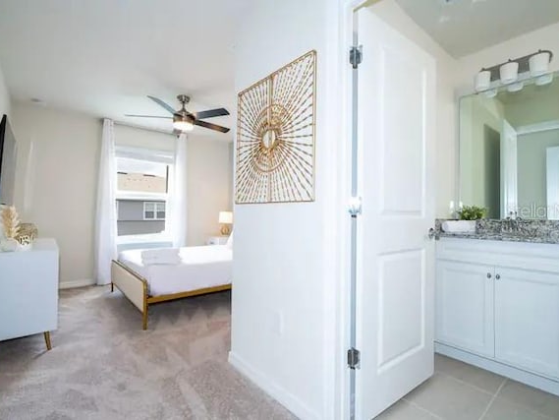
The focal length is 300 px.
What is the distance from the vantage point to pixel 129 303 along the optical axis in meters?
3.56

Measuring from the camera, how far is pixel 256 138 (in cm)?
200

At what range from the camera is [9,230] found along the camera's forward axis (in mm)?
2318

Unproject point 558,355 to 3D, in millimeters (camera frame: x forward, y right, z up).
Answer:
(1802, 1658, -865)

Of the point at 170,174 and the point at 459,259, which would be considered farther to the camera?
the point at 170,174

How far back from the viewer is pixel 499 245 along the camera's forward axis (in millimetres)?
2036

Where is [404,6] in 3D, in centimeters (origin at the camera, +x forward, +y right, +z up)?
(209, 87, 142)

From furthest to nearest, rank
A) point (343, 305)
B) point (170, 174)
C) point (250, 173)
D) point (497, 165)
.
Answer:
point (170, 174) > point (497, 165) > point (250, 173) > point (343, 305)

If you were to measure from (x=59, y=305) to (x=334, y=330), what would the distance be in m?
3.49

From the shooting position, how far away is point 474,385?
1.92 metres

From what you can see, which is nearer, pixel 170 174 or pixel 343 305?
pixel 343 305

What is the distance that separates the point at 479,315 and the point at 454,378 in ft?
1.54

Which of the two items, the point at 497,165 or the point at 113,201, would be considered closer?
the point at 497,165

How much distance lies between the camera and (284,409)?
165 cm

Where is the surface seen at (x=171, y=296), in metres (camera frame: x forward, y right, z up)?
(2.93, -1.07, -0.86)

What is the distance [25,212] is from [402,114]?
4715 mm

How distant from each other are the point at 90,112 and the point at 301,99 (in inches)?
154

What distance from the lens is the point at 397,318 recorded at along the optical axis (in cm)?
169

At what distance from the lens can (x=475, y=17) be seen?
2.15 metres

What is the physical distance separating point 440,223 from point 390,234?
45.6 inches

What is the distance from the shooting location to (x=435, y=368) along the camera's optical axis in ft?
6.99

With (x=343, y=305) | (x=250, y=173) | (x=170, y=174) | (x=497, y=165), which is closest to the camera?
(x=343, y=305)

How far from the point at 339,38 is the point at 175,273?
2.50 m
